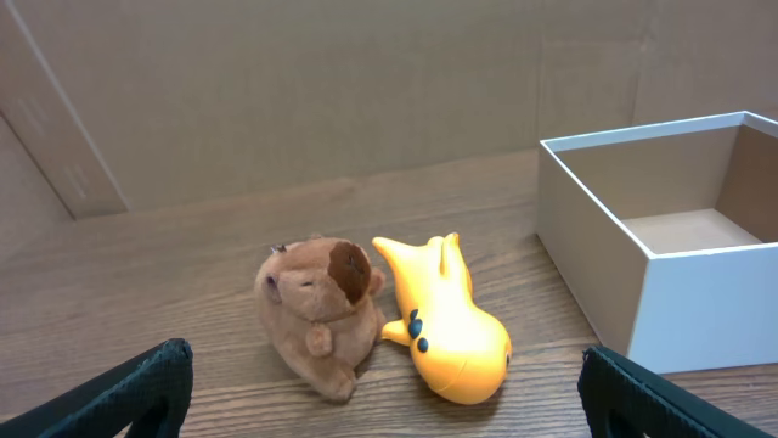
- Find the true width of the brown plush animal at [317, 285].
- That'd be about 9.9 centimetres.
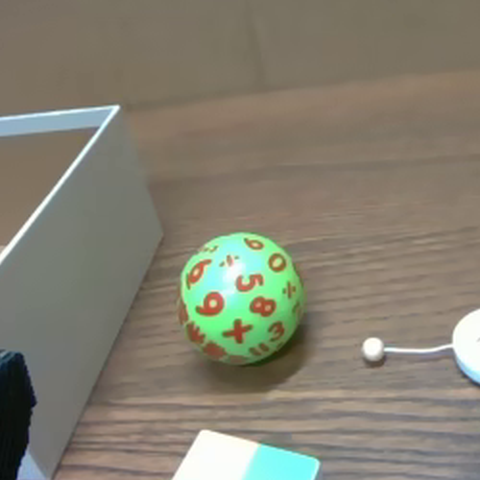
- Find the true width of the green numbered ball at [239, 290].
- That'd be about 6.2 centimetres.
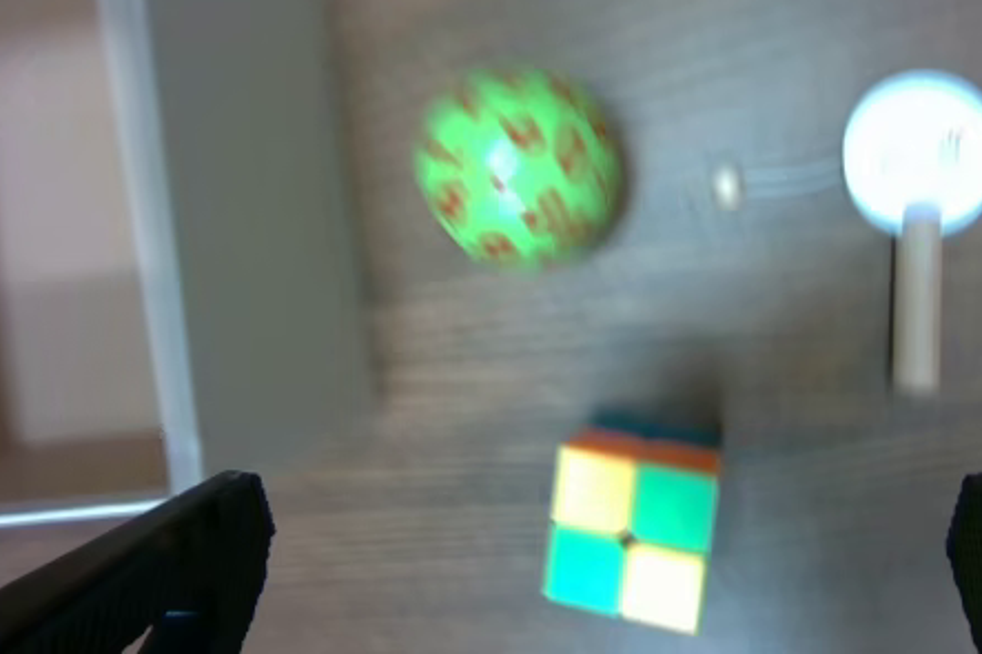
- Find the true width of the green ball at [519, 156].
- That'd be about 6.5 centimetres.
